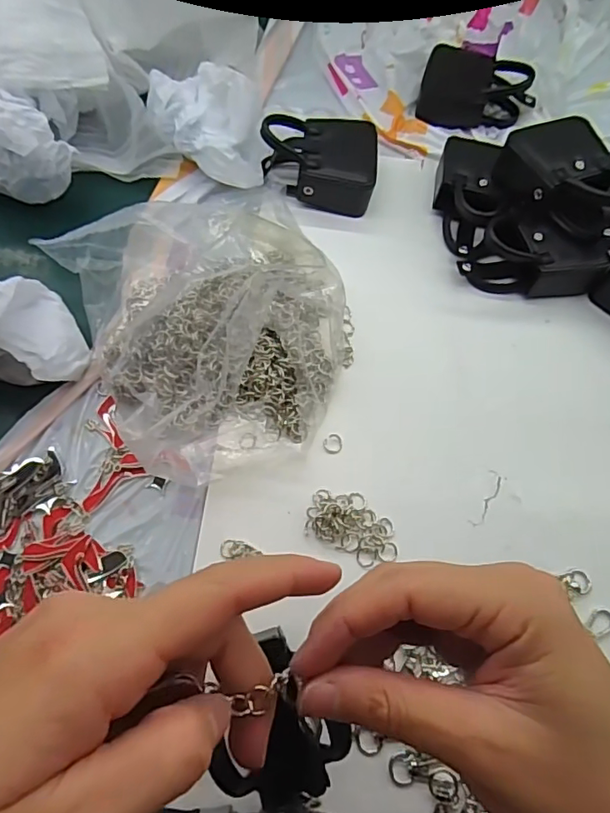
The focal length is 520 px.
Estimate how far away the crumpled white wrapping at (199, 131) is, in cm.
43.3
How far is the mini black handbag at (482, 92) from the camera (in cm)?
49.9
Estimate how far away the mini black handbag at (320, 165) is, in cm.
44.4
